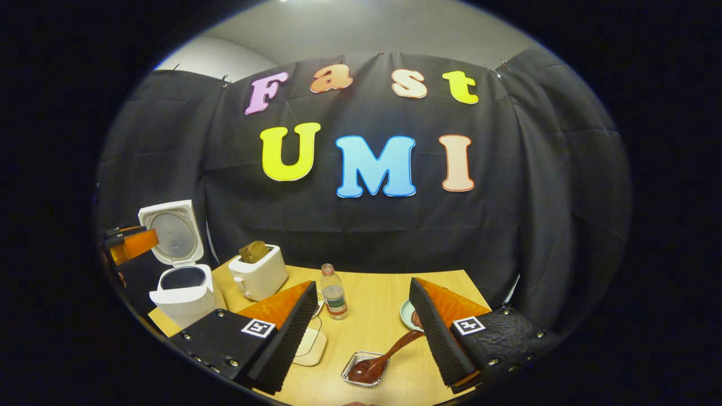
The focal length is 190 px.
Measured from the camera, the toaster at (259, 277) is 49.6 centimeters away.
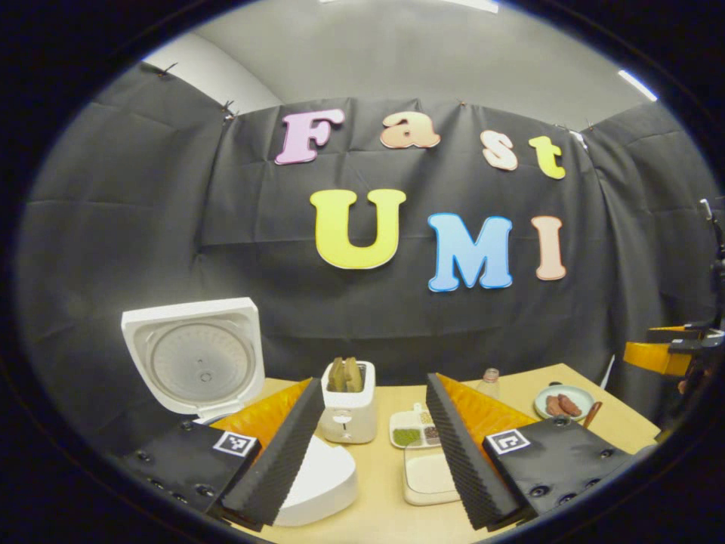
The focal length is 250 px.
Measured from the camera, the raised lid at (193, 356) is 33.6 centimeters away.
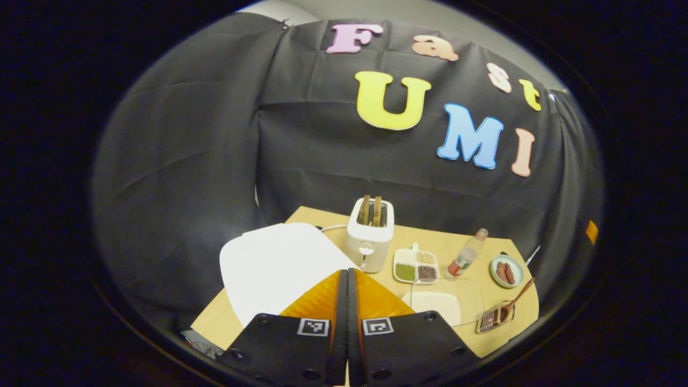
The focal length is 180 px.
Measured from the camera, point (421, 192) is 82.1 centimeters away.
